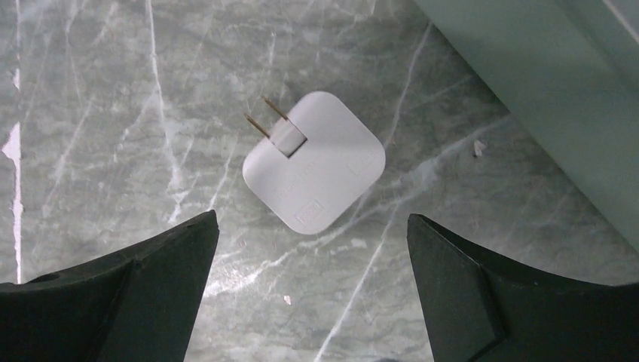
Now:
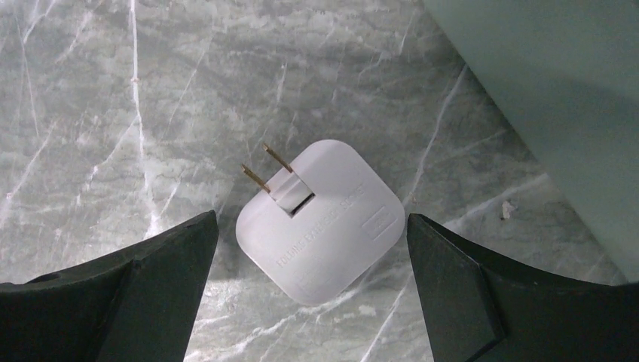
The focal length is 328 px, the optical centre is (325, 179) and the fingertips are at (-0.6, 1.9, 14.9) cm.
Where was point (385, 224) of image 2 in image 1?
[368, 162]
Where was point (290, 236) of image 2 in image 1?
[288, 175]
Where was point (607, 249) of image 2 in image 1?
[575, 180]
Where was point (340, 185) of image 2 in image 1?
[329, 131]
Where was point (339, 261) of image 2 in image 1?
[330, 197]
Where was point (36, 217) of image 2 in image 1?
[83, 173]
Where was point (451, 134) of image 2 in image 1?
[422, 82]
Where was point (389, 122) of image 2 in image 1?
[367, 75]
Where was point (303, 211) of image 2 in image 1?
[299, 153]
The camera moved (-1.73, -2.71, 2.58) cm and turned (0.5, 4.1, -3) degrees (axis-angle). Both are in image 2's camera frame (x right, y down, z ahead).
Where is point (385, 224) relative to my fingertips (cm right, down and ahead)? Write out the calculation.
In image 1: (368, 162)
Lens distortion: small
With the camera's turn undone = (368, 162) rotated by (-0.5, -4.1, 3) degrees = (345, 167)
Parallax in y = 167 - 224 = -57 px
Pixels from centre = 167 - 179 = -12 px
Depth = (focal length * move down - pixels from centre * move ahead) / parallax = (328 * (-2.71) - (-12) * 2.58) / (-57) = (-888.88 - (-30.96)) / (-57) = -857.92 / (-57) = 15.1 cm
Right of the camera = (x - centre x) * depth / focal length = (385 - 325) * 15.1 / 328 = 2.8 cm
Down from the camera = (y - centre y) * depth / focal length = (224 - 179) * 15.1 / 328 = 2.1 cm
From the fingertips = (right, down, depth) - fingertips = (2.8, 2.1, 15.1) - (-0.6, 1.9, 14.9) = (3.4, 0.2, 0.2) cm
Between the fingers? maybe
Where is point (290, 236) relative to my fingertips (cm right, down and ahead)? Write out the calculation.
In image 1: (288, 175)
Lens distortion: small
With the camera's turn undone = (288, 175) rotated by (-0.5, -4.1, 3) degrees = (264, 175)
Parallax in y = 175 - 236 = -61 px
Pixels from centre = 175 - 179 = -4 px
Depth = (focal length * move down - pixels from centre * move ahead) / parallax = (328 * (-2.71) - (-4) * 2.58) / (-61) = (-888.88 - (-10.32)) / (-61) = -878.56 / (-61) = 14.4 cm
Right of the camera = (x - centre x) * depth / focal length = (290 - 325) * 14.4 / 328 = -1.5 cm
Down from the camera = (y - centre y) * depth / focal length = (236 - 179) * 14.4 / 328 = 2.5 cm
From the fingertips = (right, down, depth) - fingertips = (-1.5, 2.5, 14.4) - (-0.6, 1.9, 14.9) = (-0.9, 0.6, -0.5) cm
Between the fingers? yes
